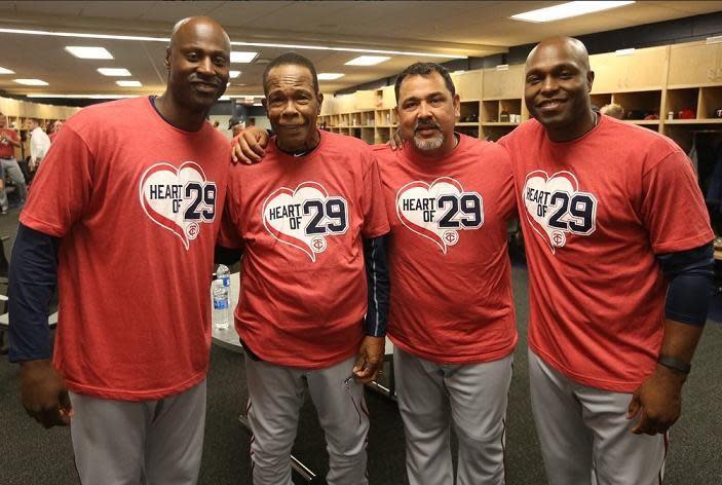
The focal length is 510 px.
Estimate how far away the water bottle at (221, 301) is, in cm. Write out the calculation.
Edges: (220, 278), (222, 330)
Physical span ≈ 25.2 cm
Span in pixels = √((222 - 220)² + (330 - 278)²) = 52 px
Distance from the camera = focal length · physical span / span in pixels = 510 · 25.2 / 52 = 247.2 cm
